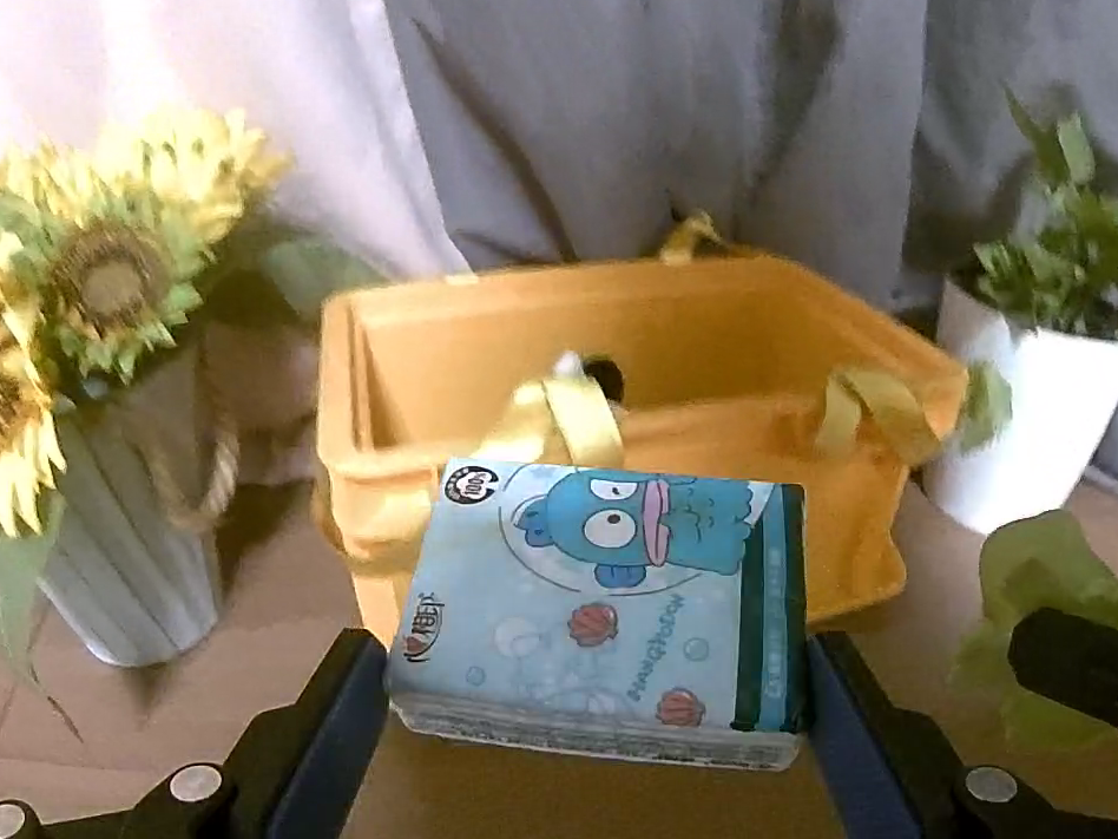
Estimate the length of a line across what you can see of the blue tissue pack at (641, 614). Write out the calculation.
Real span ≈ 7.0 cm
Opposite edges: (396, 593), (806, 629)
Span in pixels = √((806 - 396)² + (629 - 593)²) = 412 px
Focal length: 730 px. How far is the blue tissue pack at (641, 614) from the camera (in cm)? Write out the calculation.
Distance = focal length × real span / span in pixels = 730 × 7.0 / 412 = 12.4 cm
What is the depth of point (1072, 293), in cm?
39.0
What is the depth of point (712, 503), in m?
0.13
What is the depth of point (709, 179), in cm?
44.2
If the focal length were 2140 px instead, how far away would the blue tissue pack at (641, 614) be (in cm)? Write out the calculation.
Distance = focal length × real span / span in pixels = 2140 × 7.0 / 412 = 36.4 cm
